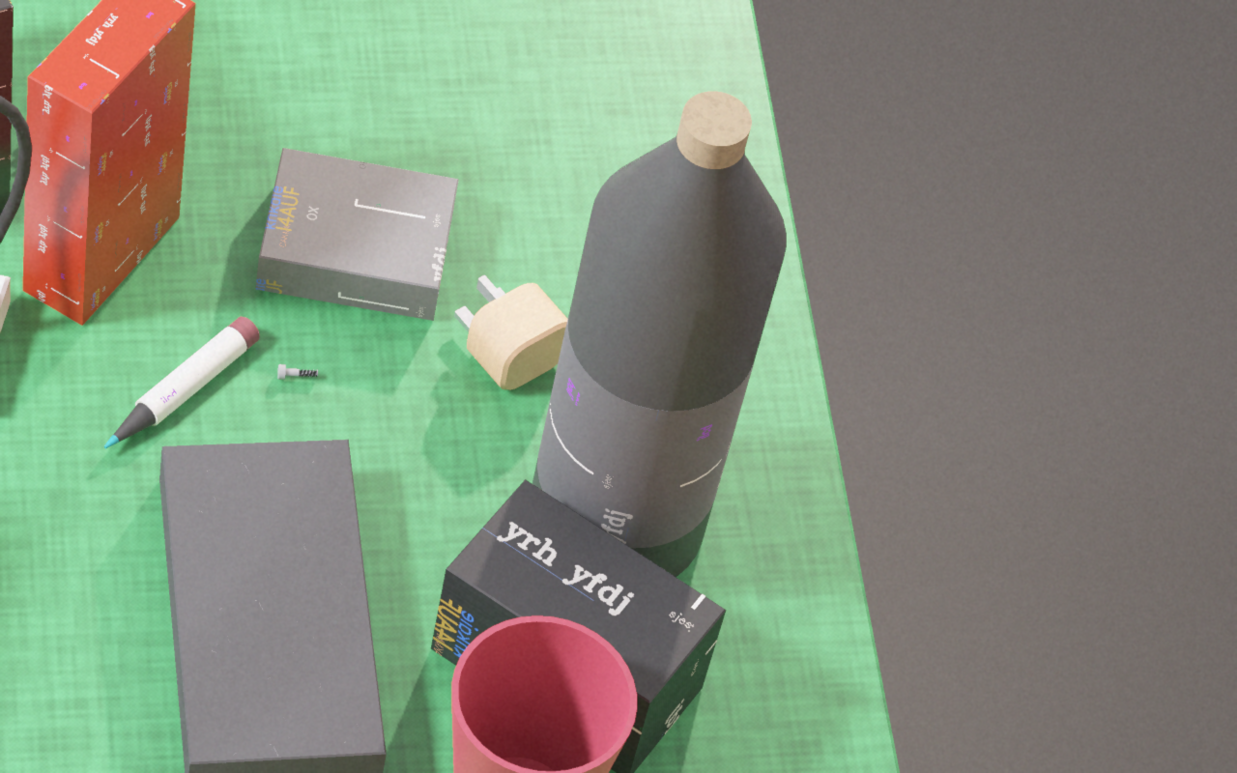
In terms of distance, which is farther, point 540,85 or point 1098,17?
point 1098,17

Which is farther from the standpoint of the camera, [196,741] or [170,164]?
[170,164]

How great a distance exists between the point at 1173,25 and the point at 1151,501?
507mm

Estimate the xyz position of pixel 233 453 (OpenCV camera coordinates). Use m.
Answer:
(-0.184, 0.032, 1.861)

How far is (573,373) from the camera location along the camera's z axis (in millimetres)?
1777

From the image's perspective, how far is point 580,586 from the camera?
179.5 centimetres

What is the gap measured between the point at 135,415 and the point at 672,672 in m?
0.306

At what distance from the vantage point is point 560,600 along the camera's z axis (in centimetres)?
178.9

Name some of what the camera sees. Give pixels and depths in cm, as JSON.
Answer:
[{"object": "bottle", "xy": [664, 335], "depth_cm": 171.2}]

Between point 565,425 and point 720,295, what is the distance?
0.472 ft

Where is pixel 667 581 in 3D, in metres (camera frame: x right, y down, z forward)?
(0.023, 0.090, 1.803)

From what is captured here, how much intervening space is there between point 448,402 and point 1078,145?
1459 mm

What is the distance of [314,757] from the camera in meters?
1.773

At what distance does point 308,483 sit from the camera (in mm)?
1857

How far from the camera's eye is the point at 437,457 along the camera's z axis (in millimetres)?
1913

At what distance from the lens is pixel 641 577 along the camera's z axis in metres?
1.802

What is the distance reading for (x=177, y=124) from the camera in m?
1.901

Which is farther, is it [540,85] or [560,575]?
[540,85]
